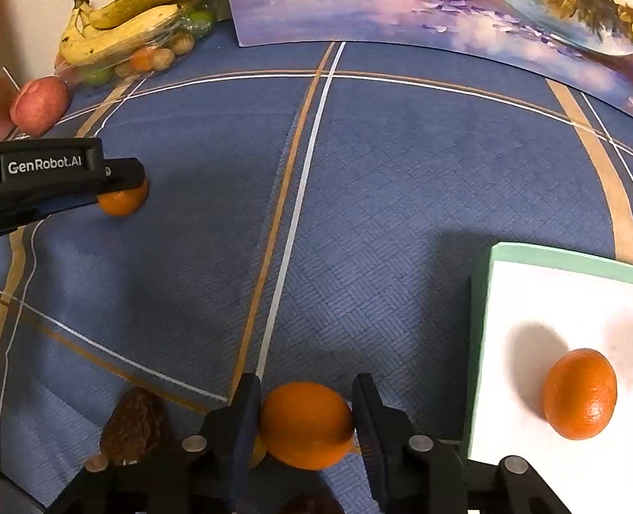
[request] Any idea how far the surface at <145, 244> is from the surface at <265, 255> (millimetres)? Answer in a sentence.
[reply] The vector from the surface at <145, 244> to the surface at <265, 255> has a length of 75 mm.
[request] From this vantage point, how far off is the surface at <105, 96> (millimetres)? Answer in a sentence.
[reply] The depth of the surface at <105, 96> is 274 mm.
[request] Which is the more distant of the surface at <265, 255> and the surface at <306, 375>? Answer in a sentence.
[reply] Looking at the surface at <265, 255> and the surface at <306, 375>, the one further back is the surface at <265, 255>.
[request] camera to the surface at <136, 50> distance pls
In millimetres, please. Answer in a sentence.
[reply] The estimated depth of the surface at <136, 50> from the camera is 248 mm.
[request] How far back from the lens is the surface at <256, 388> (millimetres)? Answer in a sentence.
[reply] As far as I can tell, the surface at <256, 388> is 104 mm from the camera.
